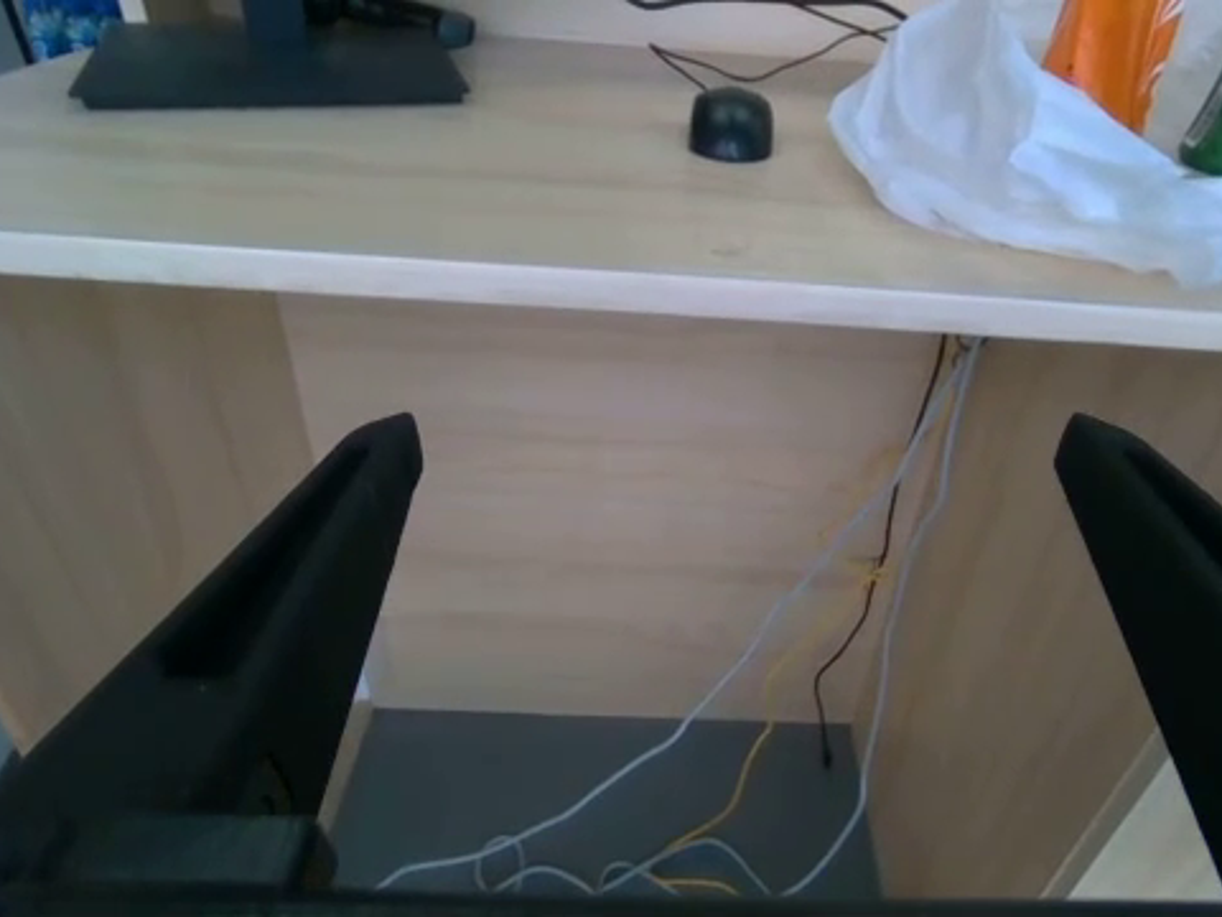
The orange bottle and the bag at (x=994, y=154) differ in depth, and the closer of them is the bag.
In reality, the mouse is 2 inches wide.
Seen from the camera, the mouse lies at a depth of 19 inches.
